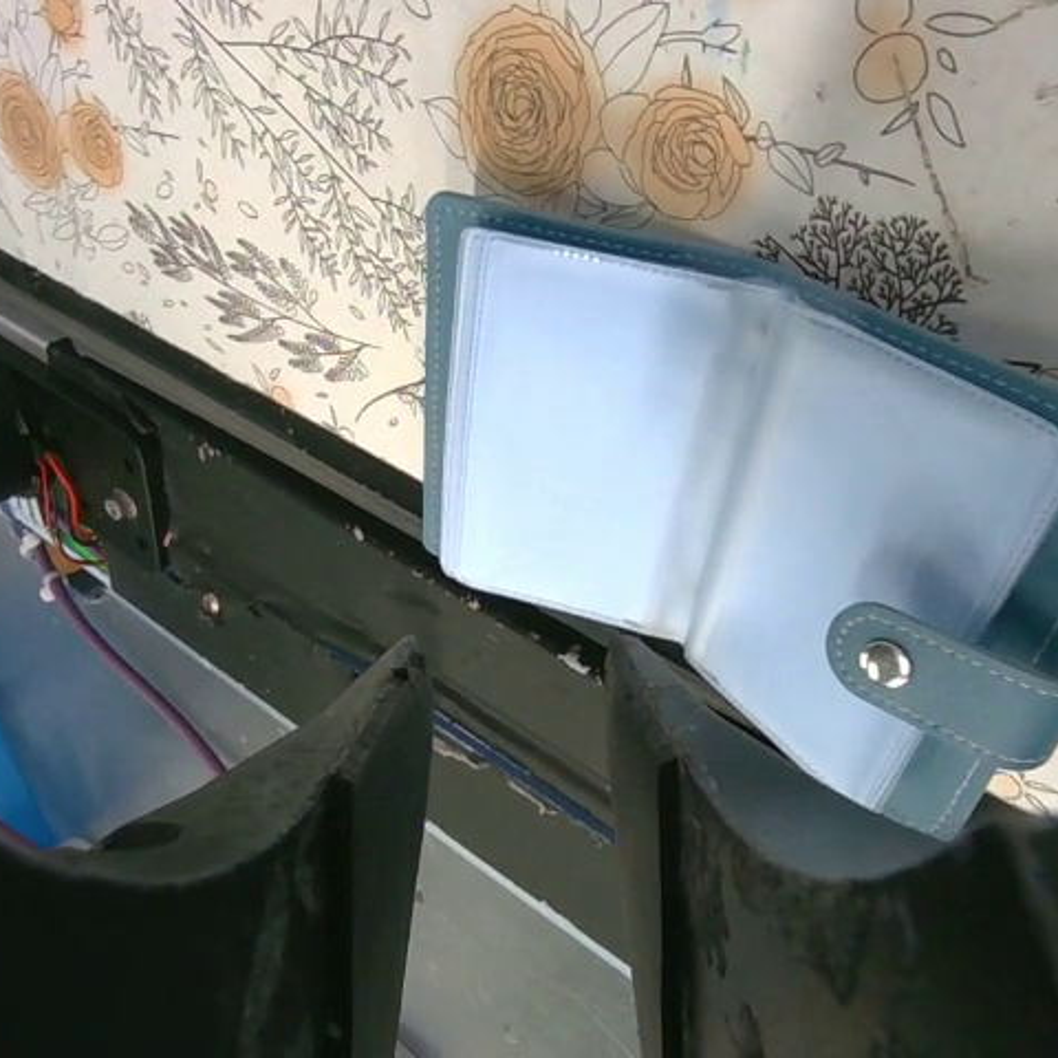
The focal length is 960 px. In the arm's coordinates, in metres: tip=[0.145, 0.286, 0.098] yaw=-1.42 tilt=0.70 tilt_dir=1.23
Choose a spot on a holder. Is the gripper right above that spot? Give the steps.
Holder: at (748, 497)
Spot straight below the gripper: (752, 455)
Gap right in the image ~ 0.000 m
Gap up in the image ~ -0.010 m
Image right, in the arm's axes = (cos(yaw), sin(yaw)) = (cos(-1.42), sin(-1.42)) = (0.150, -0.989)
Image up, in the arm's axes = (-sin(yaw), cos(yaw)) = (0.989, 0.150)
Move = gap right * image right + gap up * image up = 0.000 * (0.150, -0.989) + (-0.010) * (0.989, 0.150) = (-0.010, -0.002) m
Target = tip + move = (0.145, 0.286) + (-0.010, -0.002) = (0.135, 0.284) m
Distance to move = sqrt((-0.010)**2 + (-0.002)**2) = 0.010 m
Lined up (within 0.02 m)? 0.010 < 0.02, so yes
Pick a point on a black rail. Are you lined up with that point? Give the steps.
Black rail: at (241, 474)
Spot straight below the gripper: (752, 455)
Gap right in the image ~ -0.194 m
Gap up in the image ~ -0.070 m
Image right, in the arm's axes = (cos(yaw), sin(yaw)) = (cos(-1.42), sin(-1.42)) = (0.150, -0.989)
Image up, in the arm's axes = (-sin(yaw), cos(yaw)) = (0.989, 0.150)
Move = gap right * image right + gap up * image up = -0.194 * (0.150, -0.989) + (-0.070) * (0.989, 0.150) = (-0.098, 0.181) m
Target = tip + move = (0.145, 0.286) + (-0.098, 0.181) = (0.047, 0.467) m
Distance to move = sqrt((-0.098)**2 + 0.181**2) = 0.206 m
Lined up (within 0.02 m)? 0.206 >= 0.02, so no
